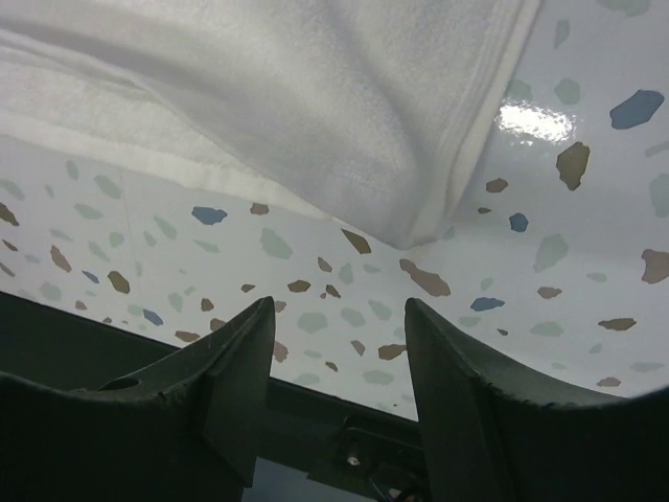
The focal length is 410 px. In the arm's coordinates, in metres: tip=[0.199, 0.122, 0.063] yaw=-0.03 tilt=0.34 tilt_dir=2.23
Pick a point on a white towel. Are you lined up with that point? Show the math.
White towel: pixel (349, 107)
Going straight down, the gripper lands at: (366, 227)
Gap right in the picture ≈ -0.009 m
Gap up in the picture ≈ 0.056 m
Picture right, in the arm's axes = (cos(yaw), sin(yaw)) = (cos(-0.03), sin(-0.03)) = (1.000, -0.030)
Picture up, in the arm's axes = (-sin(yaw), cos(yaw)) = (0.030, 1.000)
Move = gap right × picture right + gap up × picture up = -0.009 × (1.000, -0.030) + 0.056 × (0.030, 1.000) = (-0.007, 0.056) m
Goal = tip + move = (0.199, 0.122) + (-0.007, 0.056) = (0.192, 0.178) m
Distance to move = √((-0.007)² + 0.056²) = 0.056 m
Lined up (within 0.02 m)? 0.056 ≥ 0.02, so no
